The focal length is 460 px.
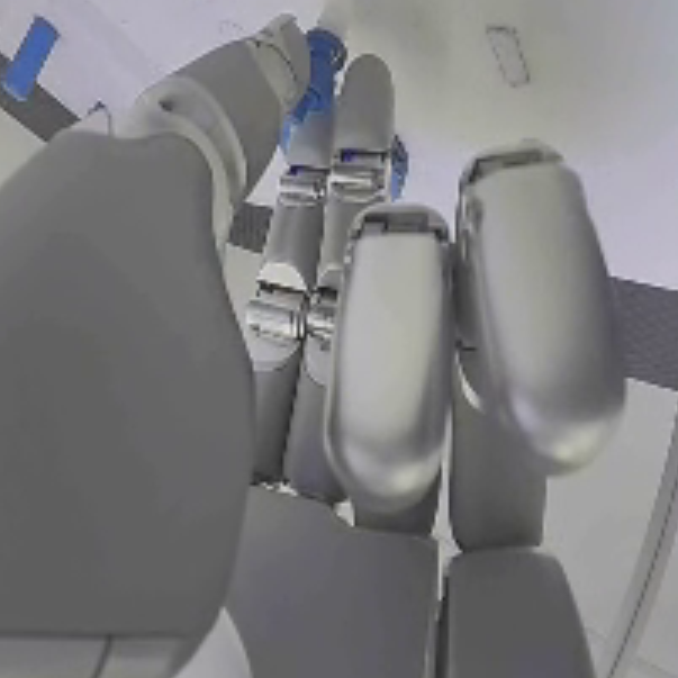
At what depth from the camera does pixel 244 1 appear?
0.136m

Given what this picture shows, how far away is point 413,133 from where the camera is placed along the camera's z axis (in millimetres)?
169

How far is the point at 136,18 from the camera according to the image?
0.167 meters

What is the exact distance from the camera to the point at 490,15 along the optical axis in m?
0.108

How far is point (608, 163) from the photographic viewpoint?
0.138 metres

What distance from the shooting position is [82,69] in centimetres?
21.3

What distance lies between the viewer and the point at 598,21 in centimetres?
9.6

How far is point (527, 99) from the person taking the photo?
130 mm

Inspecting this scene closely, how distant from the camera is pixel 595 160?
139 mm
